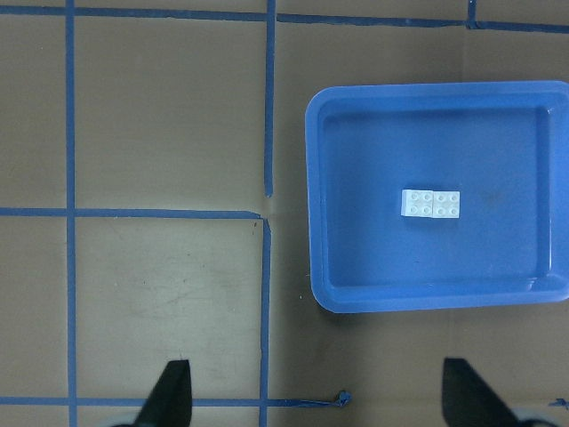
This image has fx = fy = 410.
1. Quick check: fingertips to the block seen at x=415, y=200, along the approach axis, how far, in millimetres? Just the number.
346
2. how far to strafe and how far to raise or lower to aim at the block seen at x=415, y=200
[millimetres]
right: 141, then up: 36
